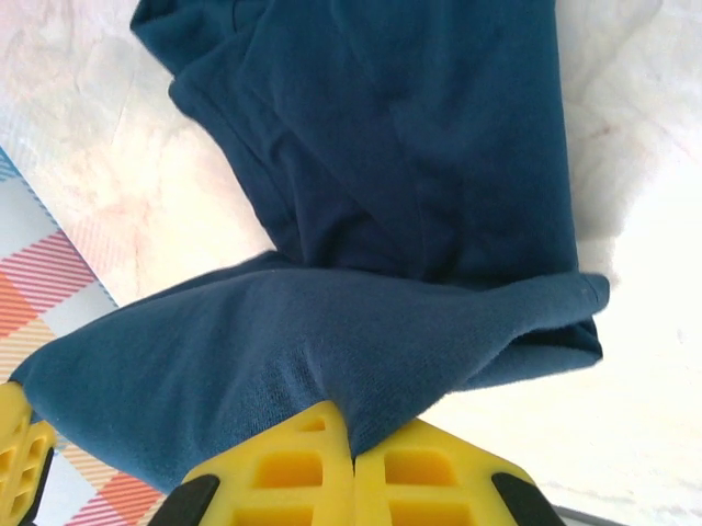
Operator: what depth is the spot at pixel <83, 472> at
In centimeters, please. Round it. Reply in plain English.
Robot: The spot at pixel <83, 472> lies at roughly 62 centimeters from the camera.
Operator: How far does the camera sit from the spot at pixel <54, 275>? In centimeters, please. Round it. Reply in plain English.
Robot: The distance between the lens and the spot at pixel <54, 275> is 61 centimeters.
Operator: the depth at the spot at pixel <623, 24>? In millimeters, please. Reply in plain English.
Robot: The spot at pixel <623, 24> sits 151 millimeters from the camera.
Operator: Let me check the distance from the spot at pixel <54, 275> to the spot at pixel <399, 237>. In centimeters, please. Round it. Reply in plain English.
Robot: Between the spot at pixel <54, 275> and the spot at pixel <399, 237>, the distance is 58 centimeters.
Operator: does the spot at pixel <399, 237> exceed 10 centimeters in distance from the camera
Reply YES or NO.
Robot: YES
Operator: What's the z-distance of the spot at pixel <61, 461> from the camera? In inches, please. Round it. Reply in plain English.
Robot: The spot at pixel <61, 461> has a depth from the camera of 24 inches.
